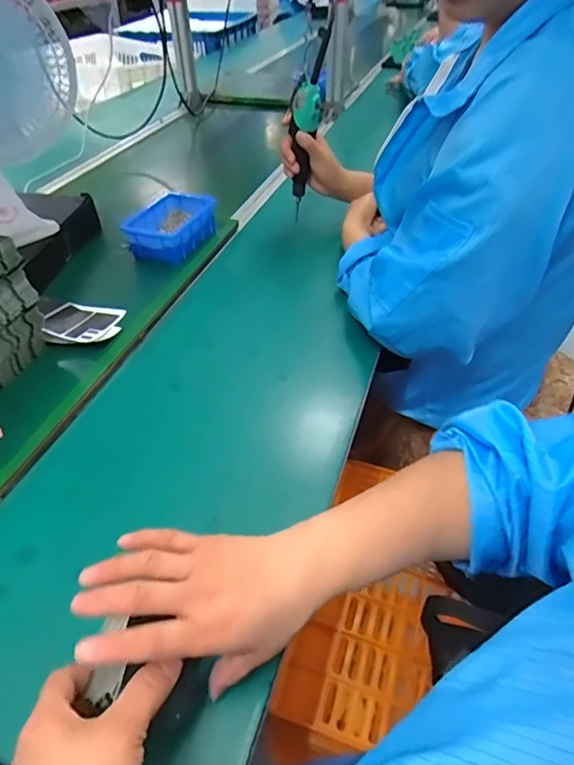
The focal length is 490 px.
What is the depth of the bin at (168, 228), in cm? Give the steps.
Endpoints: (120, 228), (215, 228)
Real span ≈ 15.5 cm
Span in the image = 215 - 120 = 95 px
Depth = focal length * real span / span in the image = 490 * 15.5 / 95 = 79.9 cm
